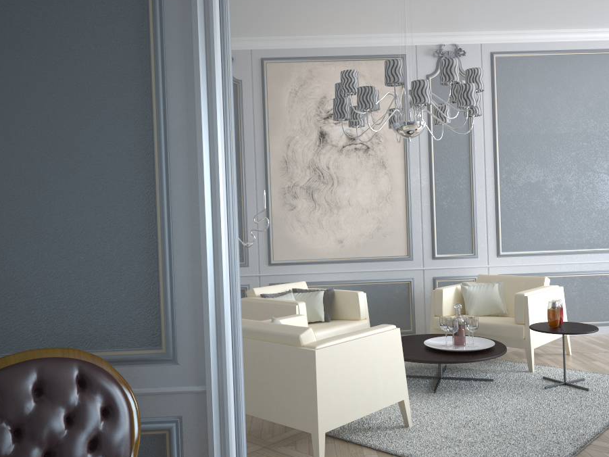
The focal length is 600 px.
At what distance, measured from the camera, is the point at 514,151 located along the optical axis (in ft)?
17.6

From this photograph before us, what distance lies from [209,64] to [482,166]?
13.5ft

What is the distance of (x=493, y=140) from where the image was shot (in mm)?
5355

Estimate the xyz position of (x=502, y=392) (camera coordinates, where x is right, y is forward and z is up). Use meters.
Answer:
(1.24, 3.73, -1.03)

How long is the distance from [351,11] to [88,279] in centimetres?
361

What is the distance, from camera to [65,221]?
1.69 m

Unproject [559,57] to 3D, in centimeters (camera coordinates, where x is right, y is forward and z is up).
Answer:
(230, 535, 154)

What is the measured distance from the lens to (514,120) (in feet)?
17.6

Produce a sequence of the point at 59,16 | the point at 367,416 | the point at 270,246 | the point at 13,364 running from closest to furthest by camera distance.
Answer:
the point at 13,364, the point at 59,16, the point at 367,416, the point at 270,246

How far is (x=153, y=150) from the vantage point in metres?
1.70

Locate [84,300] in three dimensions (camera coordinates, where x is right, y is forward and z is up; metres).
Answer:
(-0.62, 1.69, -0.20)

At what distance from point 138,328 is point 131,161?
1.54ft

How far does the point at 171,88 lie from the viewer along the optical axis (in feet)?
5.54

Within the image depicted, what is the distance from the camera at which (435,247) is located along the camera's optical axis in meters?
5.35

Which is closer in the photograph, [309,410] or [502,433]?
[309,410]

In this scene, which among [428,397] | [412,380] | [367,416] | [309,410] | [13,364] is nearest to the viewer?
[13,364]

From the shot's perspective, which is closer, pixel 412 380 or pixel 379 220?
pixel 412 380

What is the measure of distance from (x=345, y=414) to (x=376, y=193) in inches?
111

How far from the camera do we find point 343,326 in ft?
14.8

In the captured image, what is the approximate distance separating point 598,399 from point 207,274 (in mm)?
2843

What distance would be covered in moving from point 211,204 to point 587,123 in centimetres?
470

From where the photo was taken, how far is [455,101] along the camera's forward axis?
4.16 meters

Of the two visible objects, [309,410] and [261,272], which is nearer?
[309,410]
